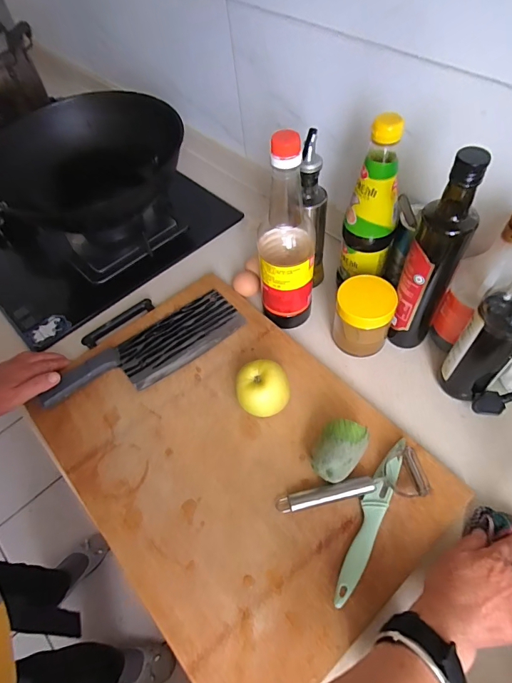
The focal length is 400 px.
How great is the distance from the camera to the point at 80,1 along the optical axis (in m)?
0.985

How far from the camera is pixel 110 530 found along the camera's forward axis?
462 millimetres

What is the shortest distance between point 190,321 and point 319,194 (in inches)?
10.31

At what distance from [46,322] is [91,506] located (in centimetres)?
32.8

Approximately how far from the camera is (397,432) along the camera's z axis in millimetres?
500

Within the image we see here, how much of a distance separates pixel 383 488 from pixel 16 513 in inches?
48.96

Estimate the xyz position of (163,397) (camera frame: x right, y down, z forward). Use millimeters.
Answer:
(-127, 77, 554)

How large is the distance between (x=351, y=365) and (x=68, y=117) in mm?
707

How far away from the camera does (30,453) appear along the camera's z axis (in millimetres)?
1378

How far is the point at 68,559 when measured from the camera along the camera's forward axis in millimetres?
1117

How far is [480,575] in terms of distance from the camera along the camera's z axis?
0.374 meters

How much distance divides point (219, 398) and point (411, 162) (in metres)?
0.398

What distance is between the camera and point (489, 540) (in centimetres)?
42.2

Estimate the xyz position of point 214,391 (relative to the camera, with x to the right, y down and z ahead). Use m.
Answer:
(-0.057, 0.069, 0.551)

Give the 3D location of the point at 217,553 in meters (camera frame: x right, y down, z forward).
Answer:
(-0.042, 0.232, 0.436)

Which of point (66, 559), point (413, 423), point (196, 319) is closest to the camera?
point (413, 423)

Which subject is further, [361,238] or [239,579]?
[361,238]

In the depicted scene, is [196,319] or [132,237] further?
[132,237]

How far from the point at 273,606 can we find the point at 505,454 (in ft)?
1.085

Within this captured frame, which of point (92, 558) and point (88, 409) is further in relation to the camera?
point (92, 558)

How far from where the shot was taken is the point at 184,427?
523mm

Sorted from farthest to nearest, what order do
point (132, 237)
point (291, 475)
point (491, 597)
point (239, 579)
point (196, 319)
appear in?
point (132, 237) → point (196, 319) → point (291, 475) → point (239, 579) → point (491, 597)

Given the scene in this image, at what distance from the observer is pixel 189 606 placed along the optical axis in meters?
0.409
